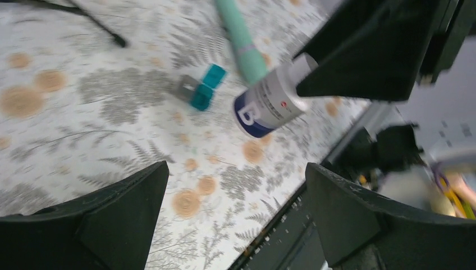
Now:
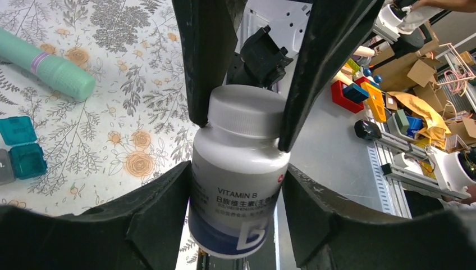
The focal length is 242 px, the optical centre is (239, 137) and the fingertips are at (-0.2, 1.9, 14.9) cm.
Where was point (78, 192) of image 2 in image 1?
[210, 138]
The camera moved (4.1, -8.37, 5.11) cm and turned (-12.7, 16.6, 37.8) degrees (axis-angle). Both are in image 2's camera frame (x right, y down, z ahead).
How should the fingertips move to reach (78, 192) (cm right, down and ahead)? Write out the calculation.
Same point in image 1: (210, 138)
Lens distortion: small
With the camera's turn undone = (210, 138) rotated by (12.7, -16.6, -37.8) degrees = (128, 129)
Disparity in y = 129 − 192 = -63 px
Pixels from centre = 129 − 137 = -8 px
Depth = (focal length × move down − pixels from centre × move ahead) ÷ disparity = (242 × (-8.37) − (-8) × 5.11) ÷ (-63) = (-2025.54 − (-40.88)) ÷ (-63) = -1984.66 ÷ (-63) = 31.5 cm
Right of the camera ≈ -21.1 cm
Down from the camera ≈ 7.3 cm
Offset = (right, down, depth) − fingertips = (-21.1, 7.3, 31.5) − (-0.2, 1.9, 14.9) = (-20.9, 5.4, 16.6) cm
Is that point where the fingertips would close? no
